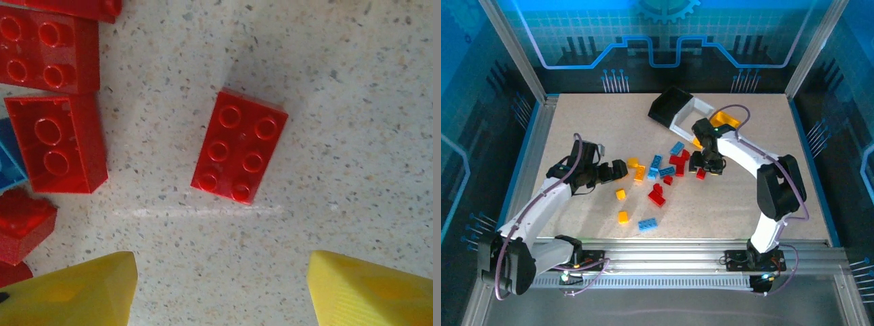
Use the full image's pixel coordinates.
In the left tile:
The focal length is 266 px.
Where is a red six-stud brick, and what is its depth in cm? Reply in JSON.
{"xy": [238, 147], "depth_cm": 11.8}
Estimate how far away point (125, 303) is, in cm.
8.4
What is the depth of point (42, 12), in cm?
10.5
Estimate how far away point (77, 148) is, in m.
0.121
